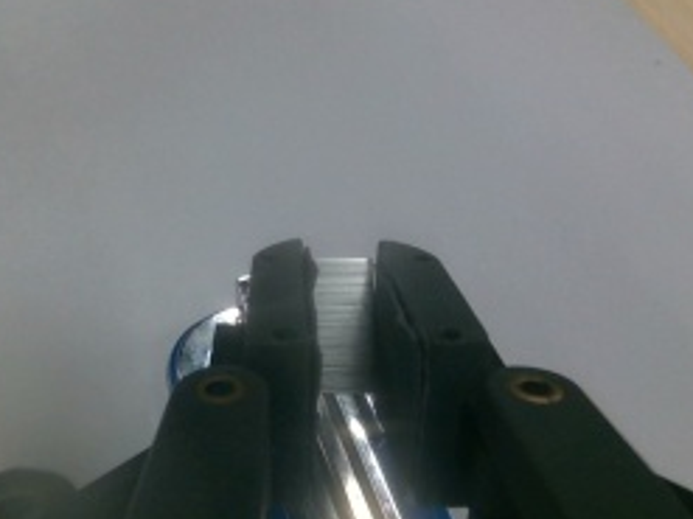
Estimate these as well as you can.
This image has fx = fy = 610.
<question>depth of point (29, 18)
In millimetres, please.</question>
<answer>233 mm.</answer>
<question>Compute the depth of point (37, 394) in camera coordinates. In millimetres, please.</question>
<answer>164 mm.</answer>
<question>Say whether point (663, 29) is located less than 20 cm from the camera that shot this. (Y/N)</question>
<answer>N.</answer>
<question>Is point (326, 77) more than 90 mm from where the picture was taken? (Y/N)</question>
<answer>Y.</answer>
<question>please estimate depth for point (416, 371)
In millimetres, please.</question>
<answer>77 mm.</answer>
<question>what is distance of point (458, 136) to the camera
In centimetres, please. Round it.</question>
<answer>23 cm.</answer>
